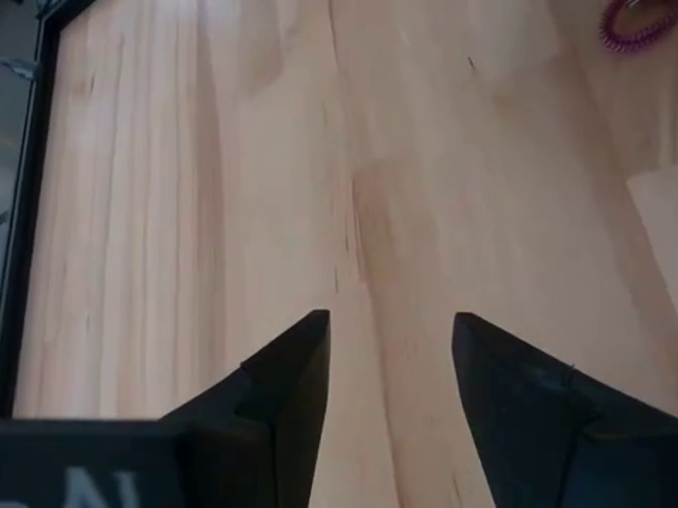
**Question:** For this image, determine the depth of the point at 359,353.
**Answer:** 25.4cm

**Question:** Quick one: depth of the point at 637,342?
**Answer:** 18.5cm

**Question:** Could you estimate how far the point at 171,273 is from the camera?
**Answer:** 35.9cm

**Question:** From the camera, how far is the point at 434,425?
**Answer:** 22.2cm

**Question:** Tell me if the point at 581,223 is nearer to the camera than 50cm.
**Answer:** yes

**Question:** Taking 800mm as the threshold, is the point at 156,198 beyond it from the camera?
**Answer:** no

